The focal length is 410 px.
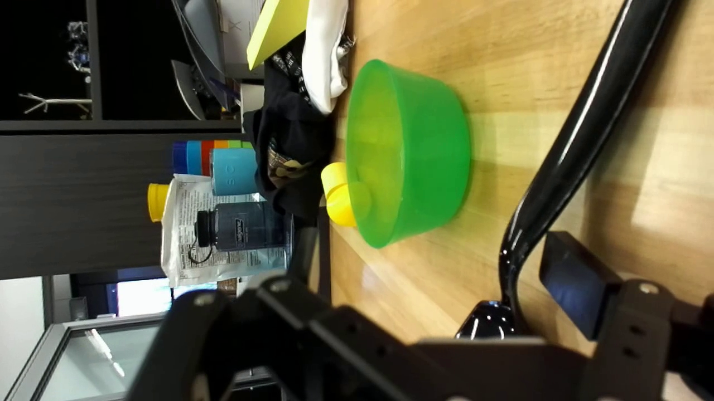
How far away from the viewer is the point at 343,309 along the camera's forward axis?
9.6 cm

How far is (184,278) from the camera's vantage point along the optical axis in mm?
759

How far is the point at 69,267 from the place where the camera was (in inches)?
41.47

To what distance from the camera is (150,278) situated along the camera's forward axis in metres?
4.76

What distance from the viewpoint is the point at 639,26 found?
0.13 metres

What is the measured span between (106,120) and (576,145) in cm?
122.0

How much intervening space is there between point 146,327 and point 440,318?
3.87 metres

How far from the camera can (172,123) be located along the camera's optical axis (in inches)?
44.24

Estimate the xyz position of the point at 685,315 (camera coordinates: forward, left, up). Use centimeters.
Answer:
(11.1, -8.9, -3.1)

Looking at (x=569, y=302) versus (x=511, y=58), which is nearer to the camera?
(x=569, y=302)

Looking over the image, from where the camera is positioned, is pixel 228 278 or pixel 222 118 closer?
pixel 228 278

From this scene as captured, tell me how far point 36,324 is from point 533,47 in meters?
3.72

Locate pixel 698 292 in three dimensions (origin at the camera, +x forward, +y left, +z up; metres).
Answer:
(0.124, -0.103, -0.028)

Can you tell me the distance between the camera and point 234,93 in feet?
2.58

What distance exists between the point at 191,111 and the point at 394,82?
1.17 m

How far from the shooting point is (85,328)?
3268mm

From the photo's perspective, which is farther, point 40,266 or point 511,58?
point 40,266

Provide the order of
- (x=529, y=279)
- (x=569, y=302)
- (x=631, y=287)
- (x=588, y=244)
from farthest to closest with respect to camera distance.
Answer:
1. (x=529, y=279)
2. (x=588, y=244)
3. (x=569, y=302)
4. (x=631, y=287)

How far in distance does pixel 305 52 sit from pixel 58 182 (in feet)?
2.86

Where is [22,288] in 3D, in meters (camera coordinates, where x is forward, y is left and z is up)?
(2.894, 2.365, -0.621)

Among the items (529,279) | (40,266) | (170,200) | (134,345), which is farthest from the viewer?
(134,345)

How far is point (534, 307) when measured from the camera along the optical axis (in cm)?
19.5

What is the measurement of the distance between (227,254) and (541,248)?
0.67m
